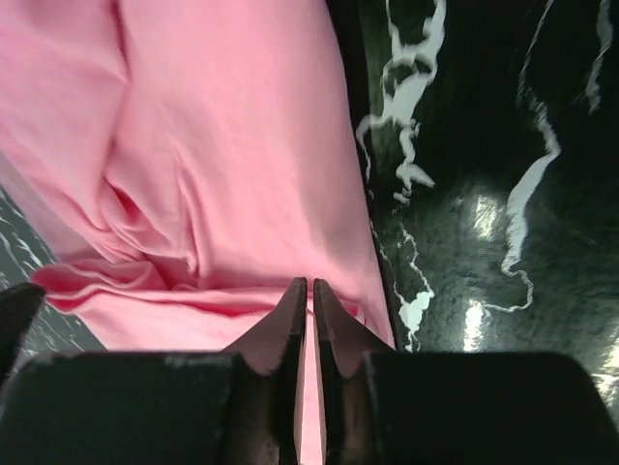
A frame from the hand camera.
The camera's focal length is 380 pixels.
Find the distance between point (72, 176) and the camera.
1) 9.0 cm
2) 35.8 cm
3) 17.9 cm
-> 3
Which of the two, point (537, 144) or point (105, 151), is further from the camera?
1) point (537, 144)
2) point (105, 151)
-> 2
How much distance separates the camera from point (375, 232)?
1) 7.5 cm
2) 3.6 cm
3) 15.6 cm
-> 3
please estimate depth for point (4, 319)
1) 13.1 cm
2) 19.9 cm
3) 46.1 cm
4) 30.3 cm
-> 2
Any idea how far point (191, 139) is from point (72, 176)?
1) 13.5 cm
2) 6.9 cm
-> 2
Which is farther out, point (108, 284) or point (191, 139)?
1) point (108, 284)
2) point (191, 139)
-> 1
